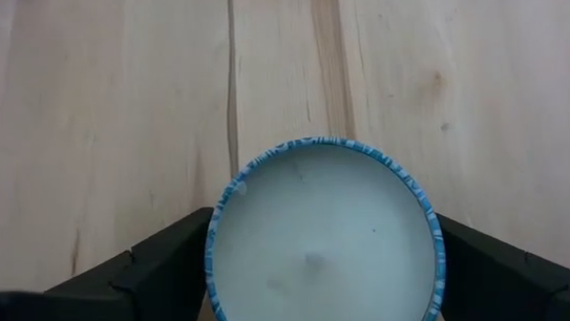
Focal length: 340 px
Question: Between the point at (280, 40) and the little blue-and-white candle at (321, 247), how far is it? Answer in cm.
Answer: ~8.0 cm.

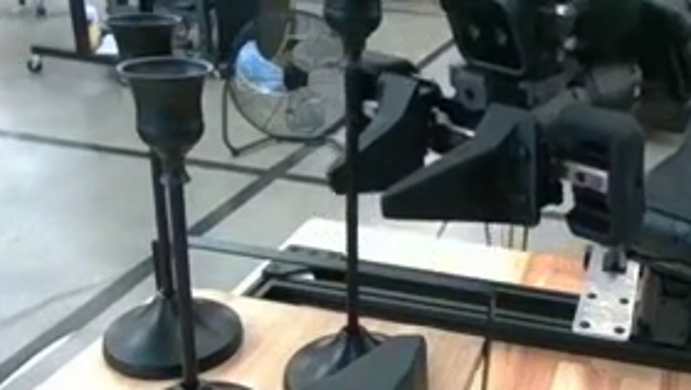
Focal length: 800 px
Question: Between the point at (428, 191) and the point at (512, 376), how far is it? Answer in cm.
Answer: ~30.0 cm.

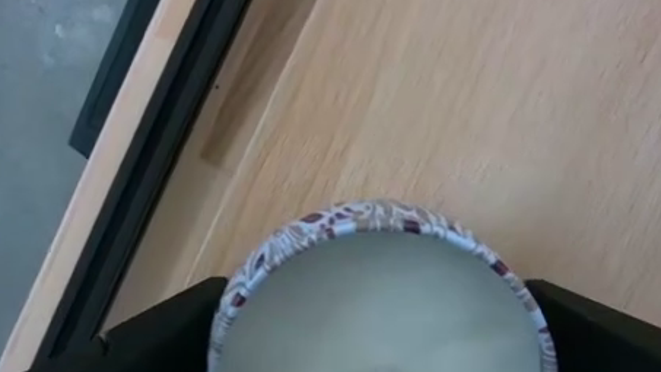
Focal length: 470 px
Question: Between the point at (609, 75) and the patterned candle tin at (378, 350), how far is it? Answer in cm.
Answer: ~12.4 cm.

